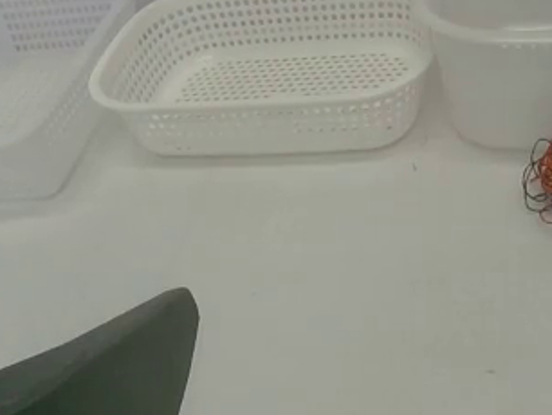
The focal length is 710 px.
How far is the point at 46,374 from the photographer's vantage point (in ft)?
0.325

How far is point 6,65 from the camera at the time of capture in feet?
3.382

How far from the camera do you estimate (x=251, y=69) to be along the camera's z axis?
872 millimetres

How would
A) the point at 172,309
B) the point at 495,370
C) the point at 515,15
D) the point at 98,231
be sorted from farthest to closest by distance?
the point at 515,15, the point at 98,231, the point at 495,370, the point at 172,309

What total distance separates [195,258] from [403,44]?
37.4 centimetres

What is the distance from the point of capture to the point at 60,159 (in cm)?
75.8

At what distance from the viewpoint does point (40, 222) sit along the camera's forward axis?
76.6 cm

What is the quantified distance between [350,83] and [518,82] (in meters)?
0.258

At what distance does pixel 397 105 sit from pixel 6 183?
396mm

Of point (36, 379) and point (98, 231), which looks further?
point (98, 231)

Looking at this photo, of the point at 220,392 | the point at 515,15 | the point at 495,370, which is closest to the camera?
the point at 495,370

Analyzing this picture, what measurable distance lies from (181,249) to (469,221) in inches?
10.65

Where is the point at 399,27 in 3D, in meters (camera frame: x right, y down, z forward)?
(0.149, -0.216, 0.838)

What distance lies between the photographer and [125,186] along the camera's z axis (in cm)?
77.8

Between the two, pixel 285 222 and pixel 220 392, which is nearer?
pixel 220 392

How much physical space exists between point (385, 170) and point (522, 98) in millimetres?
159

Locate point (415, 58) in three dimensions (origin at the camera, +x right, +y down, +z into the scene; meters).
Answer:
(0.167, -0.177, 0.824)

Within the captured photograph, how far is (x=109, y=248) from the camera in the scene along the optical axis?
71.2cm

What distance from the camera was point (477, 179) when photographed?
65.8 centimetres

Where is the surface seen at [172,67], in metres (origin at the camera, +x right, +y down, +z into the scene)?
(-0.121, -0.170, 0.892)

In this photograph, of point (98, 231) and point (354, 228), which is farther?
point (98, 231)

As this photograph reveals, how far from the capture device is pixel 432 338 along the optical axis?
536mm

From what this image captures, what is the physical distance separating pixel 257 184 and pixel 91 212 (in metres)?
0.173
